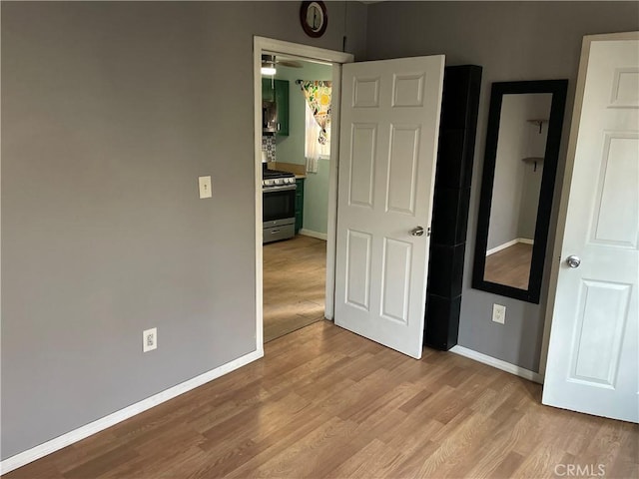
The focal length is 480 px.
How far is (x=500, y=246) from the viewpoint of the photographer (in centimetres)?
297

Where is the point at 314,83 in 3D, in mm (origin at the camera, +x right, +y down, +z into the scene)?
(-68, -1943, 6016)

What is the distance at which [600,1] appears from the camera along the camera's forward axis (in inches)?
95.4

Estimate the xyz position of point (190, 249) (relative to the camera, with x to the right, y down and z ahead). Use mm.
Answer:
(-705, 57, 2639)

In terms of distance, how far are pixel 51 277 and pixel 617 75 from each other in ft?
8.94

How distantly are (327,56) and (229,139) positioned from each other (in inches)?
38.2

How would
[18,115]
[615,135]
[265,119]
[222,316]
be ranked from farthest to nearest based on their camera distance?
[265,119]
[222,316]
[615,135]
[18,115]

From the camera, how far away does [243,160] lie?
279 centimetres

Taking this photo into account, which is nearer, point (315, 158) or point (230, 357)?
point (230, 357)

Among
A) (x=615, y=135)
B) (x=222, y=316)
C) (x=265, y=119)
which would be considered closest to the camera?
(x=615, y=135)

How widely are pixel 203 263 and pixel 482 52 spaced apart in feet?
6.69

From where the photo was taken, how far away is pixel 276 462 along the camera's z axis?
221 cm

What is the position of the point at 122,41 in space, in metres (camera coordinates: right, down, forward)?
(-0.88, -0.89, 2.16)

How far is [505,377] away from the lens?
2984mm

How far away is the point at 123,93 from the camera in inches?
86.9

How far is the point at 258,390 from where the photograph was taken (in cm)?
280

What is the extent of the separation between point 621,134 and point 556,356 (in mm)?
1194

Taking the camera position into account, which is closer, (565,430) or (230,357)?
(565,430)

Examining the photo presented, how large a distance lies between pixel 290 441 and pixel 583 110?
2.14 m

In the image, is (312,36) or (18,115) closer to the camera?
(18,115)

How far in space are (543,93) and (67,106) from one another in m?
2.38

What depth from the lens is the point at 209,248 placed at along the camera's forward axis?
273 centimetres

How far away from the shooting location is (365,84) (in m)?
3.15
